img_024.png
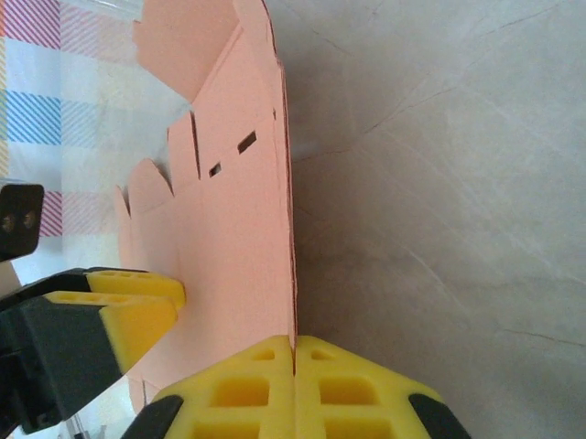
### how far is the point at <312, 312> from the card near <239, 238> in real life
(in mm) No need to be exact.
53 mm

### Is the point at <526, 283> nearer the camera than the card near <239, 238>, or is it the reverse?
the point at <526, 283>

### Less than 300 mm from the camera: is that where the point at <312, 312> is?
yes

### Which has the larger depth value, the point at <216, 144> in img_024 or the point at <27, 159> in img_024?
the point at <27, 159> in img_024

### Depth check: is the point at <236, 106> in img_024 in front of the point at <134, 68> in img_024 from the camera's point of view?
yes

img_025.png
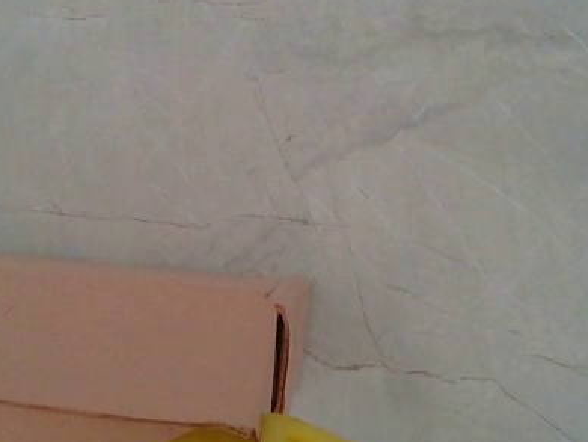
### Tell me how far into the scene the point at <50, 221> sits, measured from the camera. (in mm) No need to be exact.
227 mm

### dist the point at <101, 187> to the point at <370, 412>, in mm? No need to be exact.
130 mm

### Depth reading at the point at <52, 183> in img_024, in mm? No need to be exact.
680 mm

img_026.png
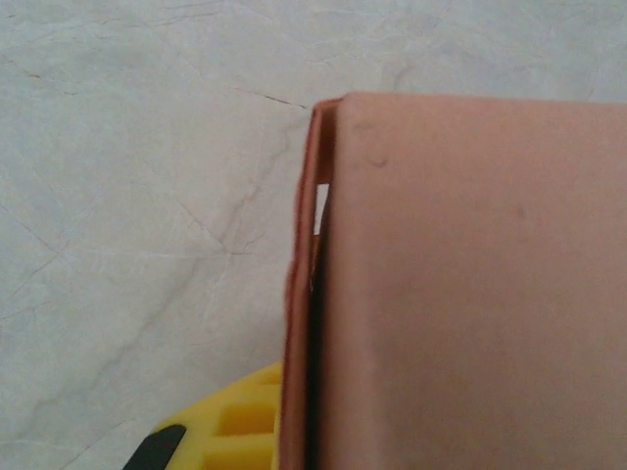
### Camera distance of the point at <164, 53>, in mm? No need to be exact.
157 mm

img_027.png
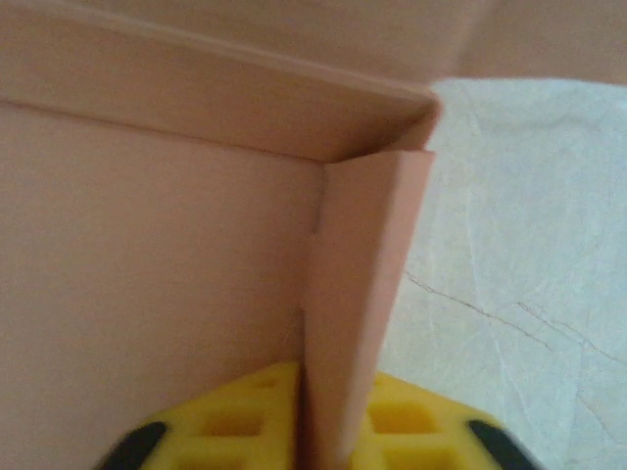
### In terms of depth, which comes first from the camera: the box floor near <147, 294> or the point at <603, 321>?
the box floor near <147, 294>

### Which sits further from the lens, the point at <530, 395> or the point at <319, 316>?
the point at <530, 395>

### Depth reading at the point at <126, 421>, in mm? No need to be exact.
87 mm

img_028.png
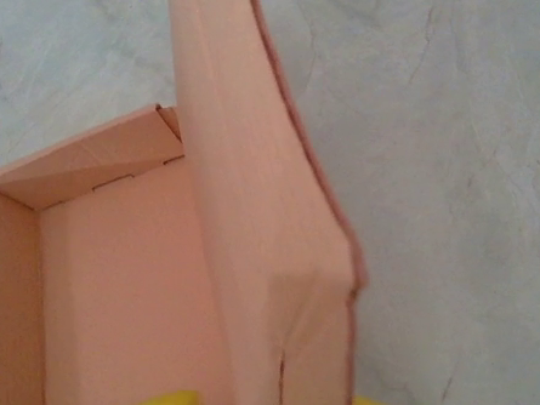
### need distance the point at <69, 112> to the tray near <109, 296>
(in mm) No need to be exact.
131 mm

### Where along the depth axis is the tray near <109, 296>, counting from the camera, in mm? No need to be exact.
239 mm

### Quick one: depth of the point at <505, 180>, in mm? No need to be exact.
217 mm

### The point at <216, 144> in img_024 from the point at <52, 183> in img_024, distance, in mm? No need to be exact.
641 mm

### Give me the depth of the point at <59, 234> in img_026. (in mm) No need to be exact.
126 mm

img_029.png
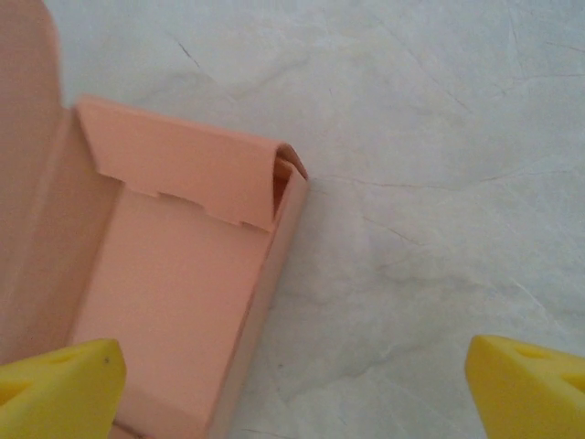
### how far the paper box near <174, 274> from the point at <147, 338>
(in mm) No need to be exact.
35 mm

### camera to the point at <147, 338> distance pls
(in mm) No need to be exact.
180 mm

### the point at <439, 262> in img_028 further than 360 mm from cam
no

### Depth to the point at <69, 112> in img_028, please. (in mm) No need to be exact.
302 mm

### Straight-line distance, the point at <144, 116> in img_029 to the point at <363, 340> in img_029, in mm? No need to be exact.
129 mm

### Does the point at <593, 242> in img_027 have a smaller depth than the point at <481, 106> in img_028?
yes

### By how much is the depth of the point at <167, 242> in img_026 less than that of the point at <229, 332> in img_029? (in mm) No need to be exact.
37 mm

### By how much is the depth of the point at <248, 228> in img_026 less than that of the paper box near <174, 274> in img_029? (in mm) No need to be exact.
41 mm

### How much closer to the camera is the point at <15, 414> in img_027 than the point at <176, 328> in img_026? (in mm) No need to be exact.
42 mm

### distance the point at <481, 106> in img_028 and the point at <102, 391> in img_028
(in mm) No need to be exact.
227 mm

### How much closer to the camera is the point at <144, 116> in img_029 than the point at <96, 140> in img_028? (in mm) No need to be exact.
93 mm

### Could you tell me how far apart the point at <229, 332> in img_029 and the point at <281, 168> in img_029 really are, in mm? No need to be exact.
84 mm

